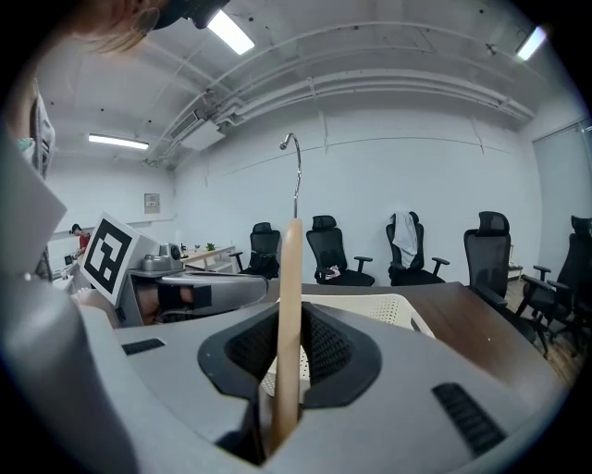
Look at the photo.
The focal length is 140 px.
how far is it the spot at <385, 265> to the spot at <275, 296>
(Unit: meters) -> 1.58m
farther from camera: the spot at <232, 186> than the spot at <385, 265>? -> Yes
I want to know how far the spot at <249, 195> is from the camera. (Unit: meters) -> 2.30m
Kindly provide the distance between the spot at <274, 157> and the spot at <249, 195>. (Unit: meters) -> 0.76m
